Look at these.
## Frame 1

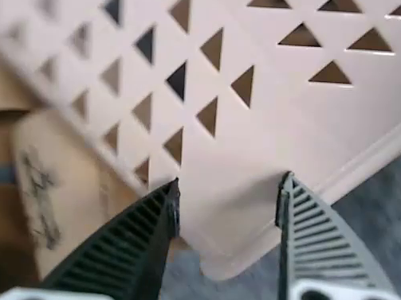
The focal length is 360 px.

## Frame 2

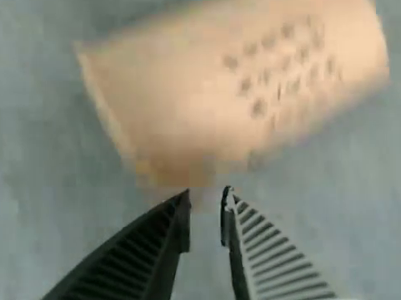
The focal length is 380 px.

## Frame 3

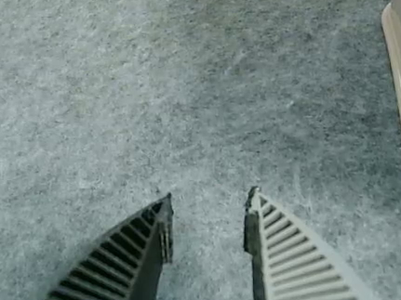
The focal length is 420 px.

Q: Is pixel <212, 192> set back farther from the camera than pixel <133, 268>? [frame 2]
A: Yes.
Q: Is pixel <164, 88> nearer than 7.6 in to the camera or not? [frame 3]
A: No.
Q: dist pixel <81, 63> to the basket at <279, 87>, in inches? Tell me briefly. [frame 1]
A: 3.2 in
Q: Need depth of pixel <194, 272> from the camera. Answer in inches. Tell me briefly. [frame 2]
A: Maybe 7.0 in.
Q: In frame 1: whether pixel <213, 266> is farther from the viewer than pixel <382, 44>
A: Yes.
